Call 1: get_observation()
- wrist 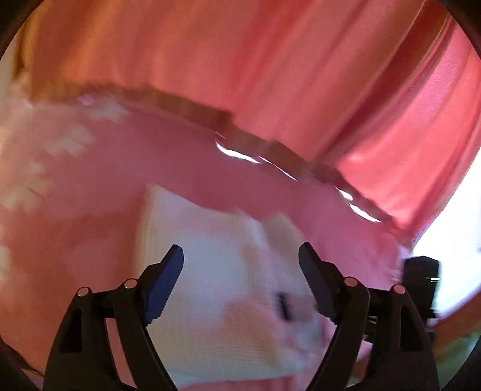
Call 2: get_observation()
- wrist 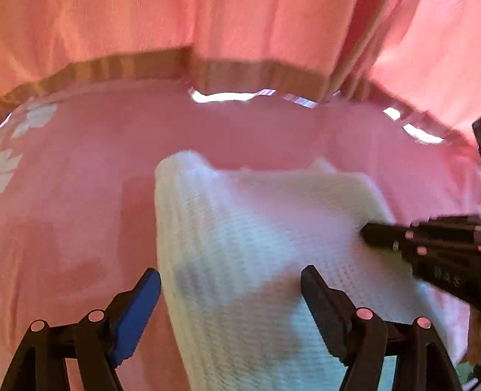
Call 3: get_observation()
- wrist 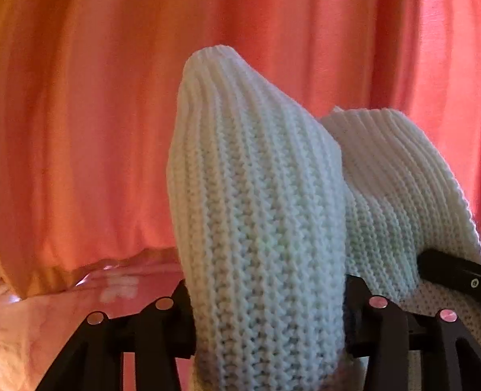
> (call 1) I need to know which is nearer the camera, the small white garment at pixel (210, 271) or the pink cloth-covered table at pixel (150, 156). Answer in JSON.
{"answer": "small white garment"}
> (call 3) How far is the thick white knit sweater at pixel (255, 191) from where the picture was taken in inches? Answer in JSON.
{"answer_in": 3.2}
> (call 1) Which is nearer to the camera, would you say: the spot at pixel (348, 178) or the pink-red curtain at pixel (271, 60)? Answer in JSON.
{"answer": "pink-red curtain at pixel (271, 60)"}
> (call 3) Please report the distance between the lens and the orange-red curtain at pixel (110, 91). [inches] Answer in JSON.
{"answer_in": 14.9}
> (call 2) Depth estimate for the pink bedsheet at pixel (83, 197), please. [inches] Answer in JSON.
{"answer_in": 7.8}
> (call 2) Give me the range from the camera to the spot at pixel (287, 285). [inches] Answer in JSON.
{"answer_in": 4.7}
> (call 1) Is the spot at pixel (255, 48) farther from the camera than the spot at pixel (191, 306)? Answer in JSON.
{"answer": true}
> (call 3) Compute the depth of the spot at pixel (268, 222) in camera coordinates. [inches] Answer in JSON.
{"answer_in": 3.0}
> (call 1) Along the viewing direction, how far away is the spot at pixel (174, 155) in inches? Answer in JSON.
{"answer_in": 14.6}
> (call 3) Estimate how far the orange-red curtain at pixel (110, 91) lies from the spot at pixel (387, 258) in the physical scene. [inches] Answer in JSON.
{"answer_in": 18.5}
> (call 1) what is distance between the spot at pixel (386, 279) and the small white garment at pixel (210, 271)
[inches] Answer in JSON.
{"answer_in": 24.1}
